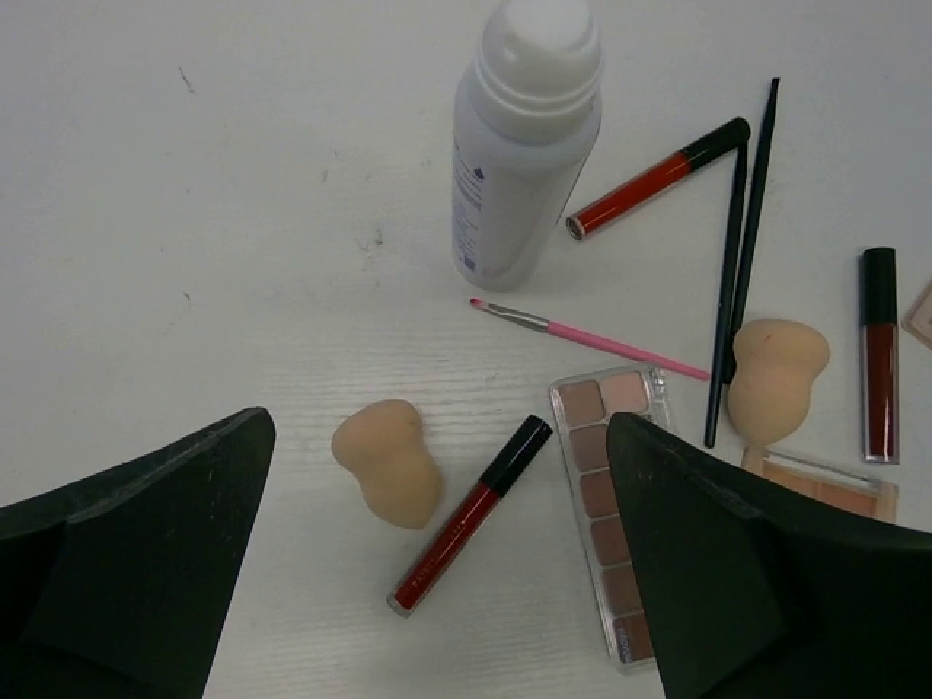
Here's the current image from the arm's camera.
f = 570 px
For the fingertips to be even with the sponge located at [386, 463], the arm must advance 3.2 centimetres.
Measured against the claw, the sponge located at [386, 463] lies left.
